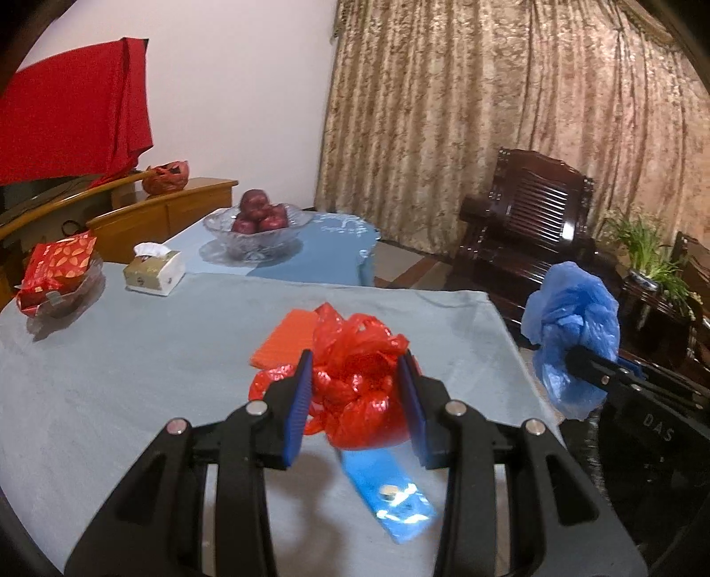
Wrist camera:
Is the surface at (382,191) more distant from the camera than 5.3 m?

no

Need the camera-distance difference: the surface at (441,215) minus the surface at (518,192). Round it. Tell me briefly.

By about 0.6 m.

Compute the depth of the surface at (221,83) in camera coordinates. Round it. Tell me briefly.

Depth: 1.2 m.

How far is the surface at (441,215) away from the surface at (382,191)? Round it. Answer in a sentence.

I'd say 0.5 m.

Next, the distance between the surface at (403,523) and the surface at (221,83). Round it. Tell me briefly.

Straight line: 2.1 m.

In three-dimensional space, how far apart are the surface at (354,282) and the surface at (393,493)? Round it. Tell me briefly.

About 0.4 m, straight-line.

